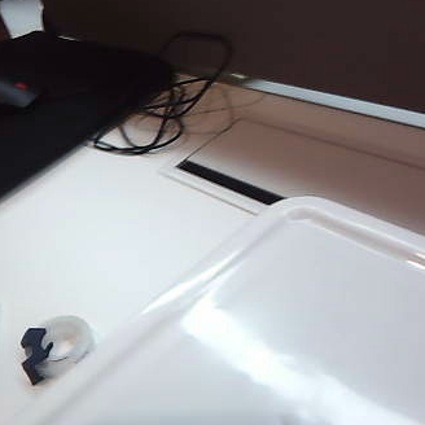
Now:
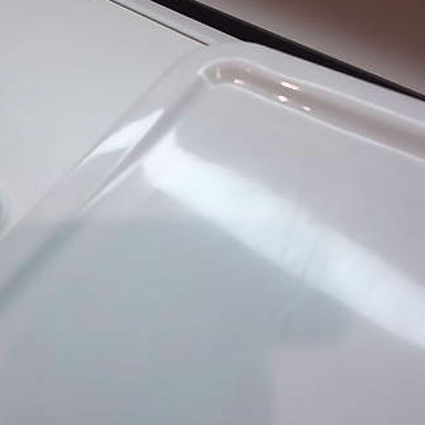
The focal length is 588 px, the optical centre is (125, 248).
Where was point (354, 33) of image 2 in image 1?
[385, 210]
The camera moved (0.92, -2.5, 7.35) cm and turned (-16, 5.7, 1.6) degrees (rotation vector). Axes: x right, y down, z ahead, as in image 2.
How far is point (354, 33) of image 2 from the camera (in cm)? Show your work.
Match in image 1: (385, 210)
Lens distortion: small
With the camera's turn undone = (385, 210) rotated by (16, -5.7, -1.6) degrees = (327, 36)
Shift in x = 327 - 354 = -27 px
Pixels from centre = 327 - 125 = 202 px
Depth = (focal length * move right - pixels from centre * move ahead) / shift = (588 * 0.92 - 202 * 7.35) / (-27) = (540.96 - 1484.7) / (-27) = -943.74 / (-27) = 35.0 cm
